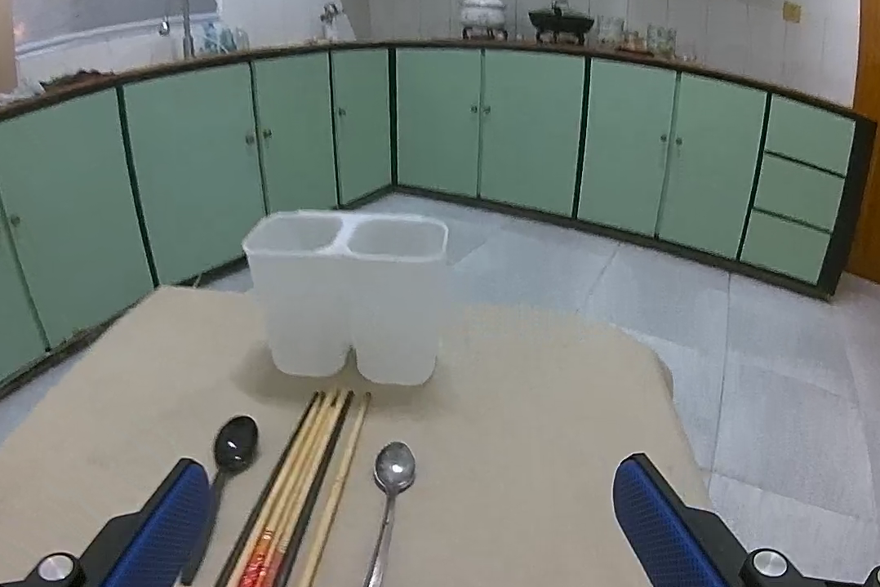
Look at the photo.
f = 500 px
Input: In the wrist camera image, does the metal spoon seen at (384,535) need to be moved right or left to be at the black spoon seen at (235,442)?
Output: Left.
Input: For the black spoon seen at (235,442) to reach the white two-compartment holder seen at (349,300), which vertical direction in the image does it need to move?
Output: Up.
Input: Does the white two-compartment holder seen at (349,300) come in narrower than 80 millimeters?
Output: No.
